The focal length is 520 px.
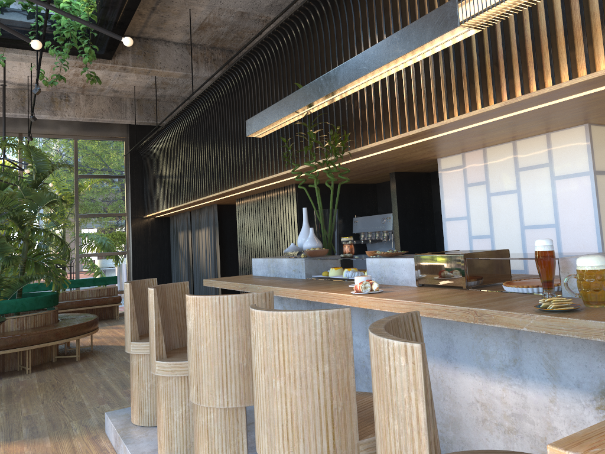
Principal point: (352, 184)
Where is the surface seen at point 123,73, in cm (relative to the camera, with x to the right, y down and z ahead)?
(-403, -196, 923)

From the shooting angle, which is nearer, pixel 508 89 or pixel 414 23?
pixel 414 23

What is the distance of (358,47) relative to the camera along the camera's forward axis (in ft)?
14.3

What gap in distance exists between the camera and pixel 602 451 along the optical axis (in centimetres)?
66

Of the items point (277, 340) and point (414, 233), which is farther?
point (414, 233)

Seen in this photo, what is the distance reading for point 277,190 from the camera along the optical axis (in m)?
6.88

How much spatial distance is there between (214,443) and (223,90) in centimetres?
537

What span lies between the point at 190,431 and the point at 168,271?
9050 mm

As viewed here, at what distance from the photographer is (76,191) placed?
10.7m

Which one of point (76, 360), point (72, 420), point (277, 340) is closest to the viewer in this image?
point (277, 340)

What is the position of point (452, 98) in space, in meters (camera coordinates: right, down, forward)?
(0.66, -0.57, 3.48)

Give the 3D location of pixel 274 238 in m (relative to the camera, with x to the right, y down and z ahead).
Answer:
(-1.03, 0.71, 6.94)

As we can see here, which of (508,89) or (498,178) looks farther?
(498,178)

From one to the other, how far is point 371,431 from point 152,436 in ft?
7.59

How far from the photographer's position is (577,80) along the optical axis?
2.62 meters

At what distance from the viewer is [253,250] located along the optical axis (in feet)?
24.7

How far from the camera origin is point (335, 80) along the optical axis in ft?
11.5

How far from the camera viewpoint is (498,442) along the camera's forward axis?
2.32 meters

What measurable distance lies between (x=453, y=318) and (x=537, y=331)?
1.26 feet

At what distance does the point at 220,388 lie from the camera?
2282 millimetres

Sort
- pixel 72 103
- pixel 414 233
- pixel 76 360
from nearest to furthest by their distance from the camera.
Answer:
pixel 414 233, pixel 76 360, pixel 72 103

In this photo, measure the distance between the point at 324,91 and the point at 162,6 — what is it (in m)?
4.23

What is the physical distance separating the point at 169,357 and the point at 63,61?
16.6ft
